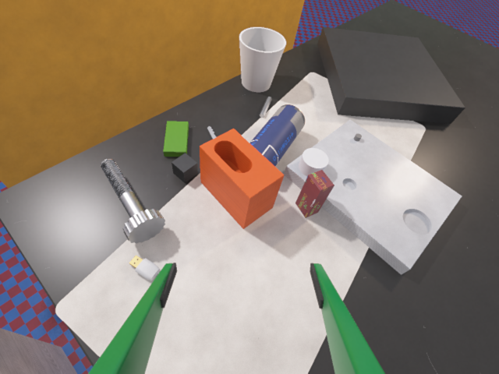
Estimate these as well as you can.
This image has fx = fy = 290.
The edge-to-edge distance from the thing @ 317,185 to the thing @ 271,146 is 5.2 cm.
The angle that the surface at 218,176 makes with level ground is 90 degrees.
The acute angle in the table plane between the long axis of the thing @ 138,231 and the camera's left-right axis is 53 degrees.
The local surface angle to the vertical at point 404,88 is 90 degrees.
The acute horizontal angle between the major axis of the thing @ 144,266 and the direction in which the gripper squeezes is 30 degrees.
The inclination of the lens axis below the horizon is 54 degrees.
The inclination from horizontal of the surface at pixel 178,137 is 0 degrees.
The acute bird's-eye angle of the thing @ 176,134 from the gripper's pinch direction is 85 degrees.
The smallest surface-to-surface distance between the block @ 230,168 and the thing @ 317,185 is 3.5 cm.
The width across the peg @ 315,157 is 3.9 cm.
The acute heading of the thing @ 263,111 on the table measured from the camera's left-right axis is 72 degrees.
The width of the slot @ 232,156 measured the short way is 2.8 cm.
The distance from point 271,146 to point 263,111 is 13.4 cm.
